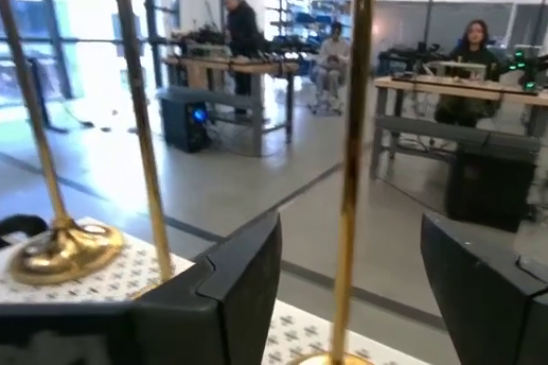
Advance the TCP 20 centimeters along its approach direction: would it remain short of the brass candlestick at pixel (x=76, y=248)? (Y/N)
N.
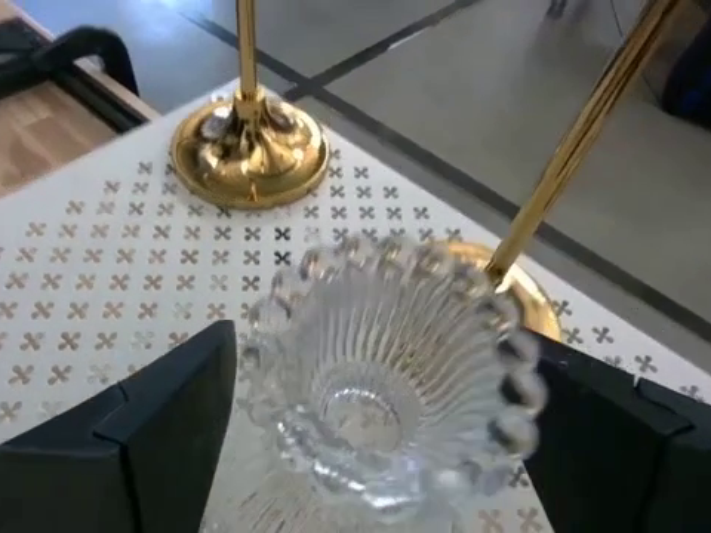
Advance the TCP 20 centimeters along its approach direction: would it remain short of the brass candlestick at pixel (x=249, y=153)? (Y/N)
N.
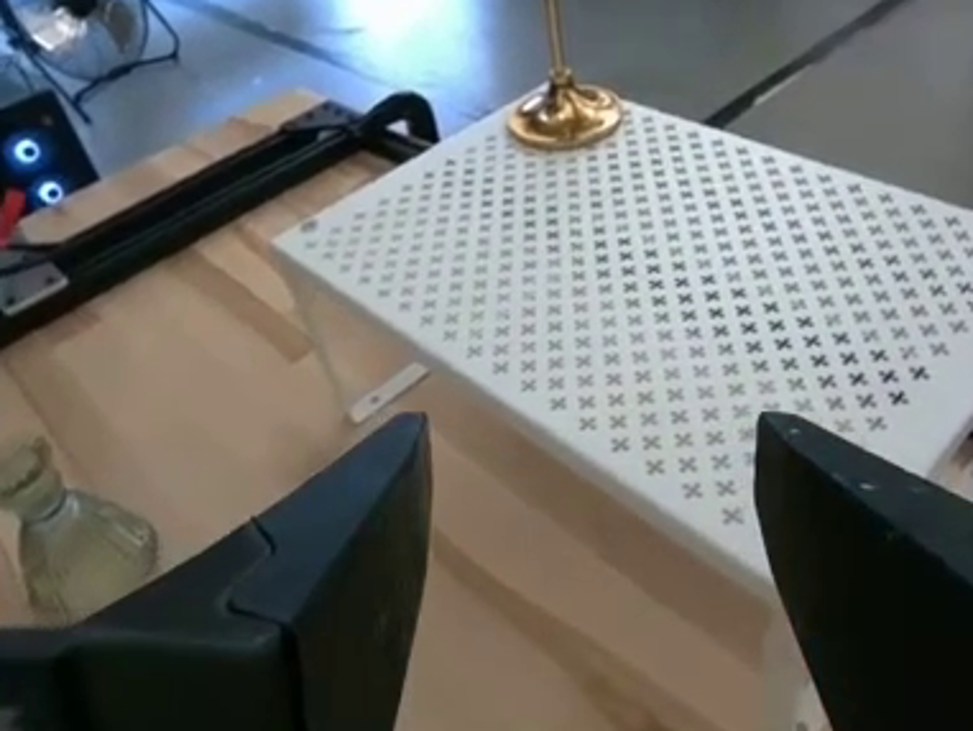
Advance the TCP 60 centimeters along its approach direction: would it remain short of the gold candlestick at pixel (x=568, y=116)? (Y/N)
N.
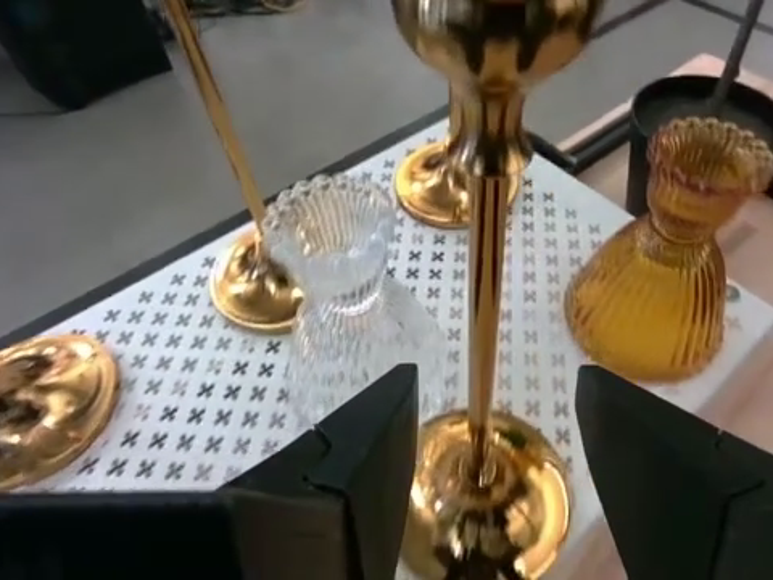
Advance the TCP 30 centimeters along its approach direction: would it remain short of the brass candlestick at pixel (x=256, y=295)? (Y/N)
N.
